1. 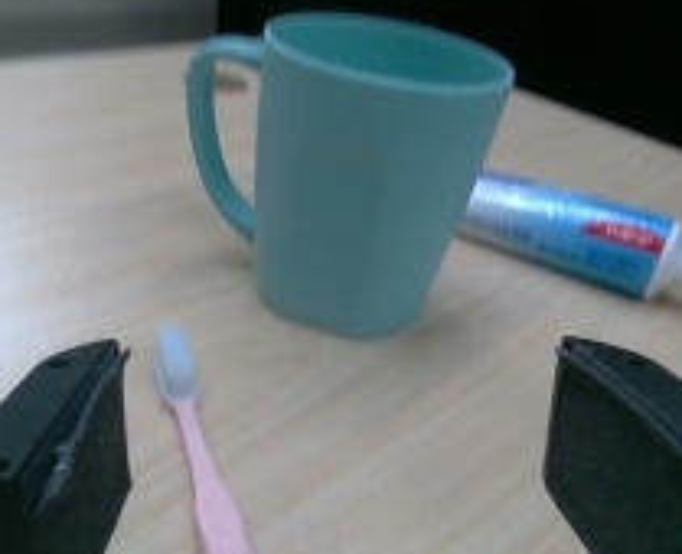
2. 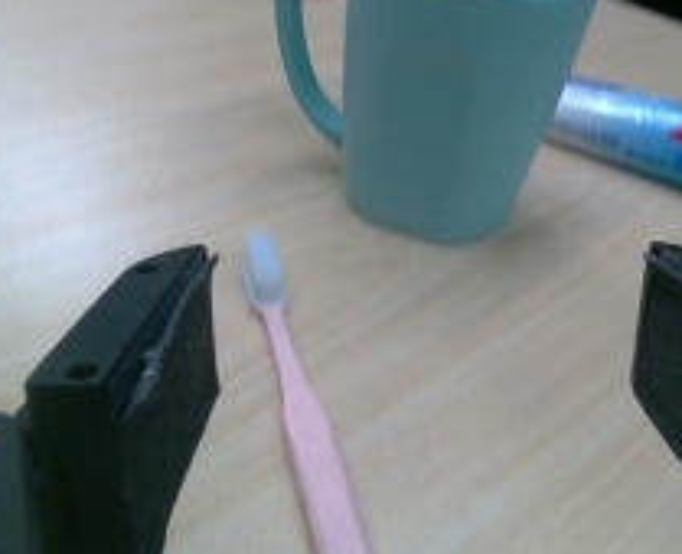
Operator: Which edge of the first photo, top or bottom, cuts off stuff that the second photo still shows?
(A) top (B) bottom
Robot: B
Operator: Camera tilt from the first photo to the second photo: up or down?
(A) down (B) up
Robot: A
